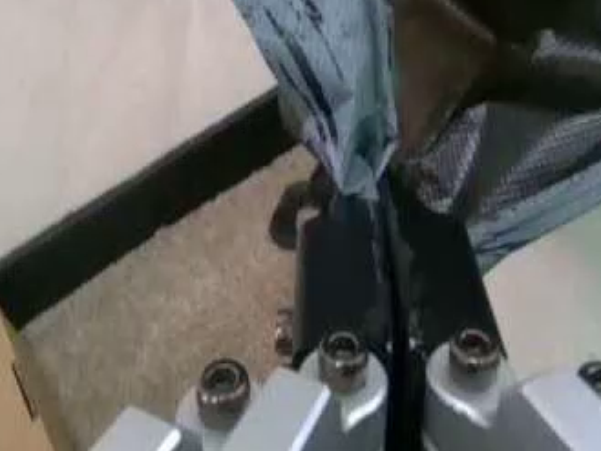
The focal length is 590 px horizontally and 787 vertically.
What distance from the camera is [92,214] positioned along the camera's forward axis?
20.09 inches

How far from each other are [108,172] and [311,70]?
1.363 feet

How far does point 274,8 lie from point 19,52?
37.1 centimetres

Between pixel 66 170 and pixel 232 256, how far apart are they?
0.472 feet

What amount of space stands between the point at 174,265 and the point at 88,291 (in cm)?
7.9

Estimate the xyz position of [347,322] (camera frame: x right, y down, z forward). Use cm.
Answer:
(0.8, 1.2, 9.8)

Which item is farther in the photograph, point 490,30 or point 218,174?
point 218,174

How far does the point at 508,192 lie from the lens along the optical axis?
12.5 cm

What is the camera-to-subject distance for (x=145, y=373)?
45.9cm

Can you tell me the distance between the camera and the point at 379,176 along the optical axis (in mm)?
127

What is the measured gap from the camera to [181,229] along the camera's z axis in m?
0.543

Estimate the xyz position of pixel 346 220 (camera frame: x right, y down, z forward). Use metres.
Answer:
(0.009, -0.001, 0.117)

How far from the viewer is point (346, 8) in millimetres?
122

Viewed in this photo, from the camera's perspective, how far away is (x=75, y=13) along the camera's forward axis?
1.443ft

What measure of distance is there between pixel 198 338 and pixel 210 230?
0.091m

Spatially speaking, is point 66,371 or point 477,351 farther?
point 66,371

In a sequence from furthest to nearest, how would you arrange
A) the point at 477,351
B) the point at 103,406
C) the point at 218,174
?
the point at 218,174 → the point at 103,406 → the point at 477,351

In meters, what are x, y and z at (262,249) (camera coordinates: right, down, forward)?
(-0.032, 0.014, 0.508)

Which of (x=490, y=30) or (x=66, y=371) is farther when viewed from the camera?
(x=66, y=371)

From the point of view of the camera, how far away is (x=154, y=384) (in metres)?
0.451

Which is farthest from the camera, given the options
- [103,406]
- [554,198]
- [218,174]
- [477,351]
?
[218,174]

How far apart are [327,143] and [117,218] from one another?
427mm

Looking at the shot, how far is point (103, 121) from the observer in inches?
19.02
